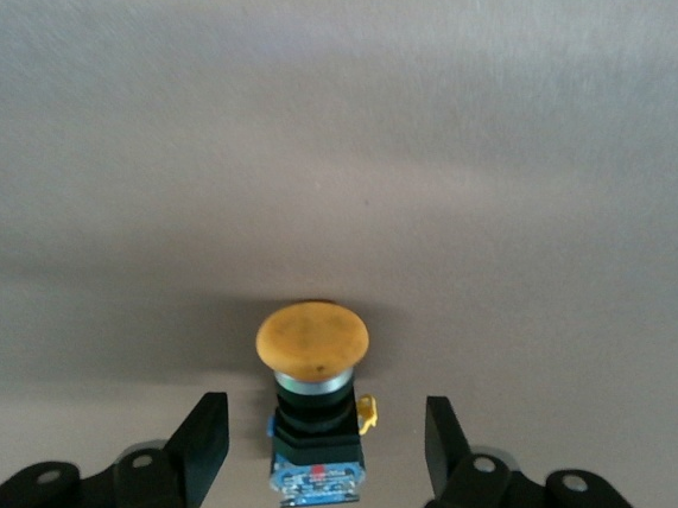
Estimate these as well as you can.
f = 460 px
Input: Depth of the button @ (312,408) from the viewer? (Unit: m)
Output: 0.162 meters
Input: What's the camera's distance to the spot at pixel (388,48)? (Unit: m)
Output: 0.141 meters
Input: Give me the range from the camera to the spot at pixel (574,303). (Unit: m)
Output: 0.183 meters
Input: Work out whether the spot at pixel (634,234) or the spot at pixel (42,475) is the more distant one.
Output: The spot at pixel (634,234)
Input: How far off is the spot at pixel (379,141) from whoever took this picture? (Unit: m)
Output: 0.152 meters
